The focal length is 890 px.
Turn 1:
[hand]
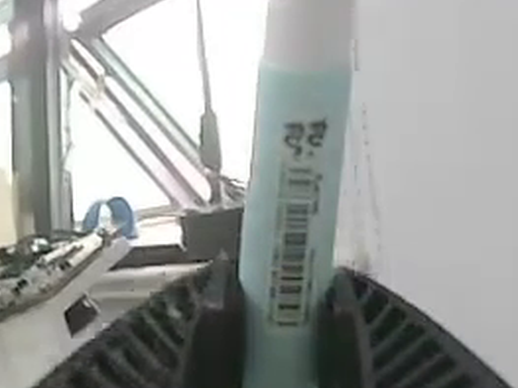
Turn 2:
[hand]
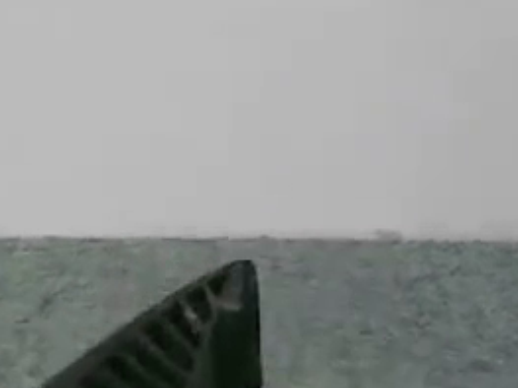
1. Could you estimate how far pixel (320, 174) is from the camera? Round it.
~0.46 m
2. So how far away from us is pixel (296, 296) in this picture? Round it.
~0.45 m
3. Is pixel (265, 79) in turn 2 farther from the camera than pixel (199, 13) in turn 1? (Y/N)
N
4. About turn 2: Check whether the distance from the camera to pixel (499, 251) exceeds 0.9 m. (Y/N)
N
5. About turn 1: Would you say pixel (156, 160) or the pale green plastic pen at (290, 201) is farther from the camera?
pixel (156, 160)
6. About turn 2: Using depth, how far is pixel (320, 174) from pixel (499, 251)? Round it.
~0.10 m
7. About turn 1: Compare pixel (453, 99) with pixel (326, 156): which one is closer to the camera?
pixel (326, 156)
